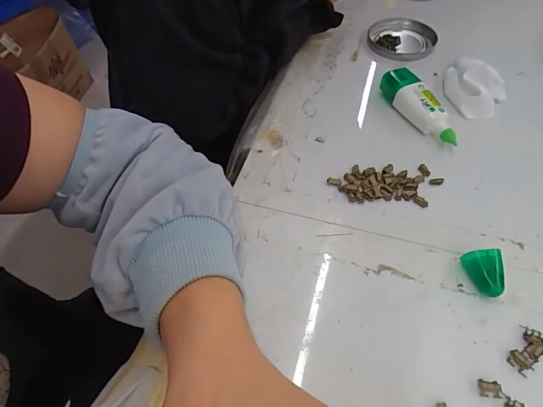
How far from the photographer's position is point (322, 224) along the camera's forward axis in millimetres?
286

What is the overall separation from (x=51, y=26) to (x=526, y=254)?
1742 mm

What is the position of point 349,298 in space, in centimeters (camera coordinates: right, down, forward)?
(5.3, 6.5, 24.8)

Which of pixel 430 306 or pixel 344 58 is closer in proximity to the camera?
pixel 430 306

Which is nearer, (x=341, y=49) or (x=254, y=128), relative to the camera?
(x=254, y=128)

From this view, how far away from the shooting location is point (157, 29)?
13.63 inches

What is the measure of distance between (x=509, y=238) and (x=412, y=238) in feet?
0.241

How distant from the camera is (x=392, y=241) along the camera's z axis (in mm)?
275

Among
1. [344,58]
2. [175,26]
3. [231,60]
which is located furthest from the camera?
[344,58]

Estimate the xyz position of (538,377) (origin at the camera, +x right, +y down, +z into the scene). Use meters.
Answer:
(0.160, 0.104, 0.217)

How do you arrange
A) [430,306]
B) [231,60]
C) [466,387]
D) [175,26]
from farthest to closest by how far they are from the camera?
[231,60] → [175,26] → [430,306] → [466,387]

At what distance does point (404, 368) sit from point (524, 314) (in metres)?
0.091

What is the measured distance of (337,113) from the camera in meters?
0.363

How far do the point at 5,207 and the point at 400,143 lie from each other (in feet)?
1.026

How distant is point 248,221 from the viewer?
0.952 feet

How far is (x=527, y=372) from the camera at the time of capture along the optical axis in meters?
0.218

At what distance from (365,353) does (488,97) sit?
10.92 inches

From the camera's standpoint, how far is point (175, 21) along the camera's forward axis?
0.337 m

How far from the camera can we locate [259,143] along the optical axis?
0.341 metres

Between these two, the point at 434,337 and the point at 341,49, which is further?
the point at 341,49

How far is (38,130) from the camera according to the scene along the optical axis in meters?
0.227

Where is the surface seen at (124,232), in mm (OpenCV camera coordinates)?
(-84, 16, 209)

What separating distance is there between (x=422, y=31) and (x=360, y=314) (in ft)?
1.212
